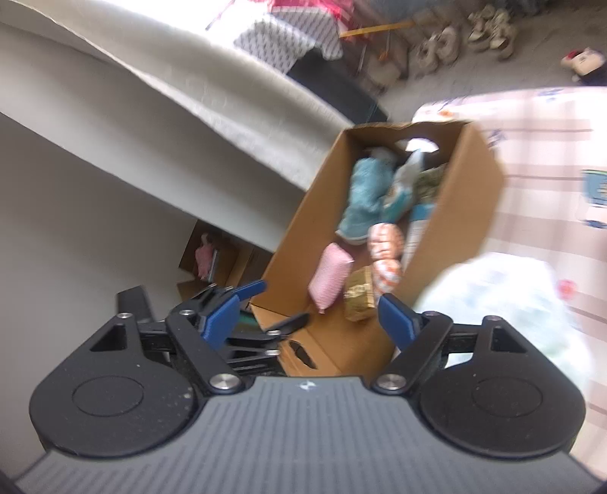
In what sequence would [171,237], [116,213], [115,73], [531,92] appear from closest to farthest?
[531,92]
[115,73]
[116,213]
[171,237]

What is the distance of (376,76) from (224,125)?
3.885ft

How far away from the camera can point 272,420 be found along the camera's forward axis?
1.75 inches

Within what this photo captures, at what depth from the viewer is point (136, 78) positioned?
633mm

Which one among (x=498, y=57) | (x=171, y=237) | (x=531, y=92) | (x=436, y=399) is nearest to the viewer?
(x=436, y=399)

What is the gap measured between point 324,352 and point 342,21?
1.765 metres

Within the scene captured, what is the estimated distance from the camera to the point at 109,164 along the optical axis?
2.172ft

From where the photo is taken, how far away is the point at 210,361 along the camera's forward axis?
2.46 inches

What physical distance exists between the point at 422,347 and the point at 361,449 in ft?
0.129

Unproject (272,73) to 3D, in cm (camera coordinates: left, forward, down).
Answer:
(11.4, 77.1, -48.5)

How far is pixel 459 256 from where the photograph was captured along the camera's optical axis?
313 millimetres

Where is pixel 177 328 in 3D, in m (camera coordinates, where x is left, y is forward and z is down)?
(0.040, 0.076, 0.029)

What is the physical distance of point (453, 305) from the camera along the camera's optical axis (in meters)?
0.227

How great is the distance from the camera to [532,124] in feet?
1.002

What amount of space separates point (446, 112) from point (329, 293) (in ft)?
1.346

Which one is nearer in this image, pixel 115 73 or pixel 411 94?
pixel 115 73

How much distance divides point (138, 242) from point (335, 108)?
1135mm

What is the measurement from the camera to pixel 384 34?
135.7 centimetres

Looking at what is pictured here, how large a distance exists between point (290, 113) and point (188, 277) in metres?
1.021

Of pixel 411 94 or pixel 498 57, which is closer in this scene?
pixel 498 57

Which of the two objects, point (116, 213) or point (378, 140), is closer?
point (378, 140)

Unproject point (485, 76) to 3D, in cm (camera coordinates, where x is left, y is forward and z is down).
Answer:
(-73.2, 88.3, -64.8)

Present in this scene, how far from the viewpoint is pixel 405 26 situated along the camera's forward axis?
48.35 inches
